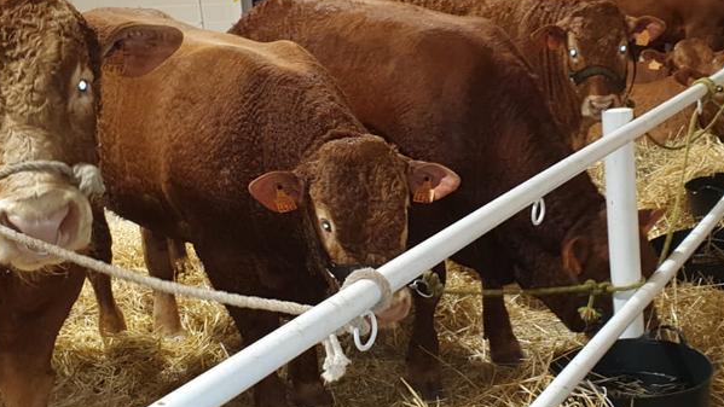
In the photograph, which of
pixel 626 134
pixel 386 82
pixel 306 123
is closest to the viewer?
pixel 626 134

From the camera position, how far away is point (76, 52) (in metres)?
2.31

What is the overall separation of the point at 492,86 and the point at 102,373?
175 centimetres

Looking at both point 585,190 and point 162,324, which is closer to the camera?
point 585,190

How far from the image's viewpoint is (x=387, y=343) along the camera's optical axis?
13.0ft

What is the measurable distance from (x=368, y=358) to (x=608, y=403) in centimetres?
138

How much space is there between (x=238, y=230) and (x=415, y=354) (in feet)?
2.47

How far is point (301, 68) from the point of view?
3410 mm

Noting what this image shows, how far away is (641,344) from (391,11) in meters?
1.84

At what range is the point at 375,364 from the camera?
3.81 m

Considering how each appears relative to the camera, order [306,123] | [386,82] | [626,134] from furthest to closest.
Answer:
[386,82]
[306,123]
[626,134]

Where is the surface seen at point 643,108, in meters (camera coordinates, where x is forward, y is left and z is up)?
(6.73, -1.86, 0.63)

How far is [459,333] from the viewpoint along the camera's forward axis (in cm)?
398

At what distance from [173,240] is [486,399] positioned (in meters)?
2.25

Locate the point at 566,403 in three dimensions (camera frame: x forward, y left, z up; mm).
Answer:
(2666, -523, -512)

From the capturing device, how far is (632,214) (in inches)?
108

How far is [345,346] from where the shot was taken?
377cm

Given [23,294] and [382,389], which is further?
[382,389]

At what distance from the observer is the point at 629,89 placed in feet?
18.5

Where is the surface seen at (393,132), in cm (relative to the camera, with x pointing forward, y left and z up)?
(376, -12, 26)

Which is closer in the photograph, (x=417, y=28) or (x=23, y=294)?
(x=23, y=294)

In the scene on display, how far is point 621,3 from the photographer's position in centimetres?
794

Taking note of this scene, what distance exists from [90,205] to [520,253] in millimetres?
1728
